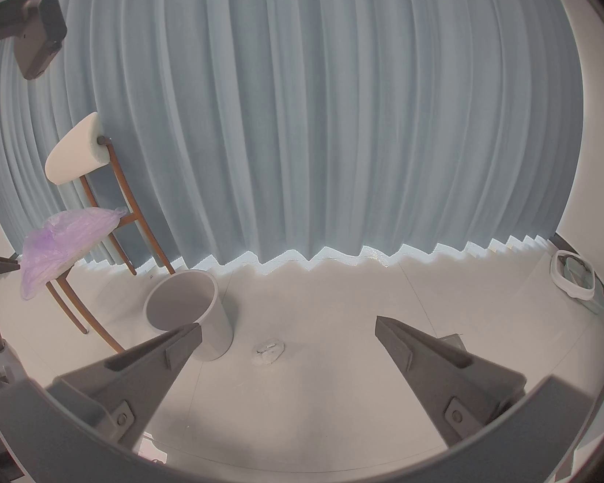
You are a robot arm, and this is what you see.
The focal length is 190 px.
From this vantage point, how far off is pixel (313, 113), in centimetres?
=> 52.5 cm
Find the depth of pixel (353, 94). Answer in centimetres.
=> 47.8 cm
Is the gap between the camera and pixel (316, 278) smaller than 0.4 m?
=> no
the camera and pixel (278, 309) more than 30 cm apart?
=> yes
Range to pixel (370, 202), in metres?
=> 0.732 m
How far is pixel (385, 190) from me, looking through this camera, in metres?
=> 0.688 m
